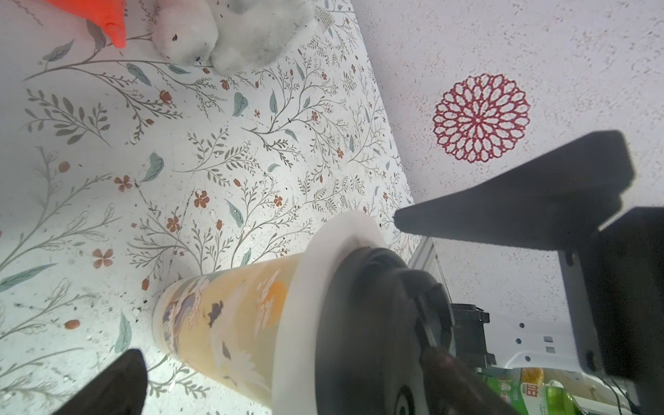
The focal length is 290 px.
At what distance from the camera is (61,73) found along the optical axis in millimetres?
186

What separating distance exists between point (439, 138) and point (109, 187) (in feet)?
2.19

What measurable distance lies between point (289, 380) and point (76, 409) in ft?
0.18

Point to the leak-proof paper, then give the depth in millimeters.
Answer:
(298, 300), 100 millimeters

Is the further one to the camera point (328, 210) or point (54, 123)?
point (328, 210)

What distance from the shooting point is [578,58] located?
0.56 metres

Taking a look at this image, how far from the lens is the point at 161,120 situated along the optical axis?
246 millimetres

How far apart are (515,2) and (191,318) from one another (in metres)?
0.70

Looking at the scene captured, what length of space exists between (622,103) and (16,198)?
2.641 ft

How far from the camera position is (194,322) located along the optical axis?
169mm

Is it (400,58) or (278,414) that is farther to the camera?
(400,58)

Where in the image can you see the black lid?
(365, 344)

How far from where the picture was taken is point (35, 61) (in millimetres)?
175

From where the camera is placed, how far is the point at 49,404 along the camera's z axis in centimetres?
15.8

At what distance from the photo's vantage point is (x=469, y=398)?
0.08 meters

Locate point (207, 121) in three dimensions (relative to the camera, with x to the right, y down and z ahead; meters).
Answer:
(-0.131, -0.085, 0.287)

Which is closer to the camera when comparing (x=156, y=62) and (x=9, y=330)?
(x=9, y=330)

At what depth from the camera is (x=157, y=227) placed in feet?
0.75

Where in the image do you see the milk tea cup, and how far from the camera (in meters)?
(230,326), 0.141 meters

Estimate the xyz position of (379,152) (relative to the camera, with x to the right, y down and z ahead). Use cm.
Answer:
(9.5, -11.2, 63.4)
